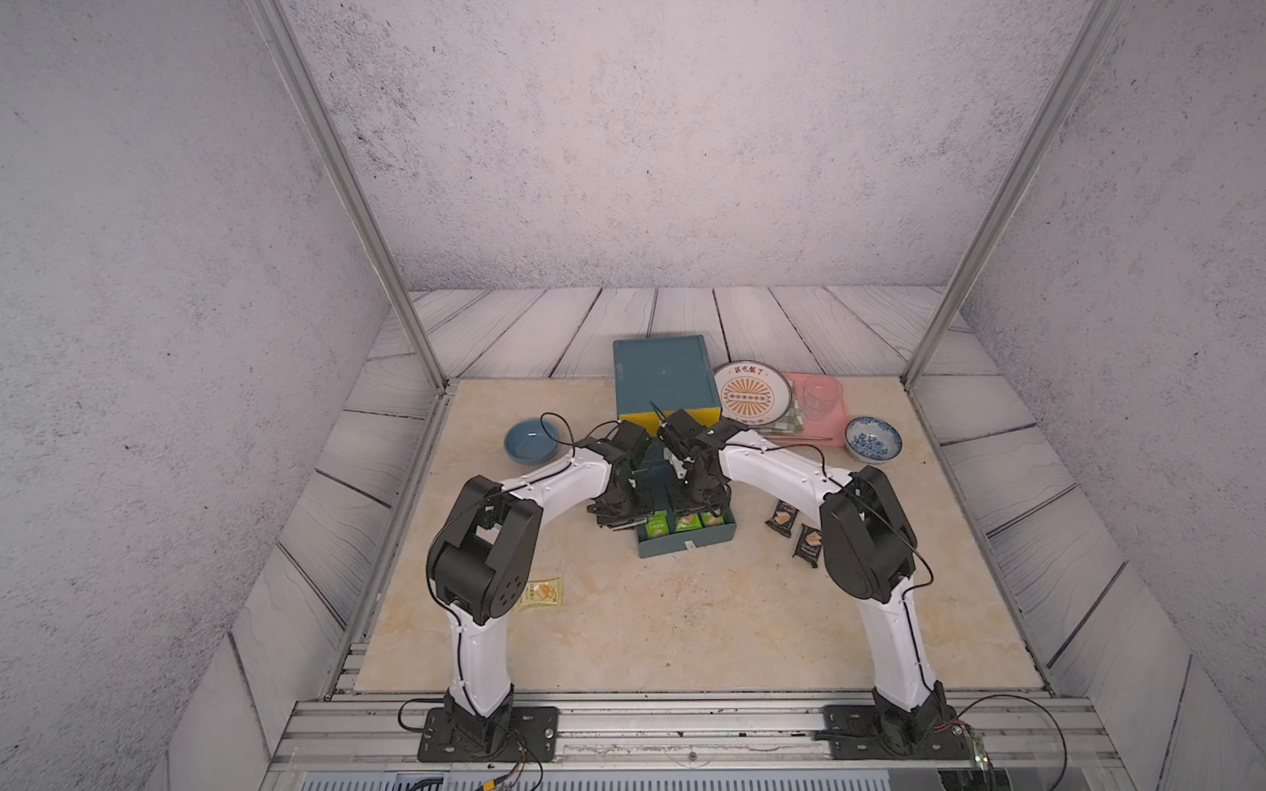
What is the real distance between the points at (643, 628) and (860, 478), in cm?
47.8
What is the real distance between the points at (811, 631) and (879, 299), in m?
0.72
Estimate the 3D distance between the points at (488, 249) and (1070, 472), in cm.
111.3
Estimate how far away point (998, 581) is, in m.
0.95
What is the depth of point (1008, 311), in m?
0.94
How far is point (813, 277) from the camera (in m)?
1.07
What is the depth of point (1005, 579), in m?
0.95
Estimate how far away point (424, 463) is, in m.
1.10
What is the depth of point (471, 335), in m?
1.17
